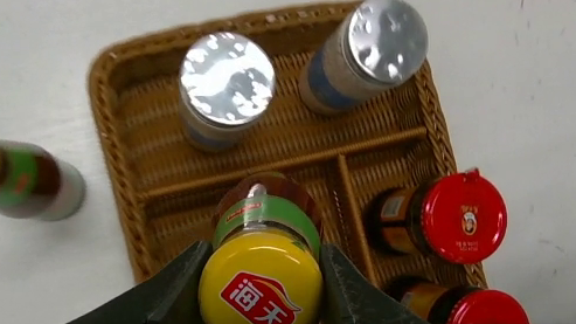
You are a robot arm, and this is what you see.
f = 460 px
To grasp the jar at x=377, y=47, what opening width is needed? about 6 cm
Guess how far the jar at x=377, y=47 is from the lens. about 30 cm
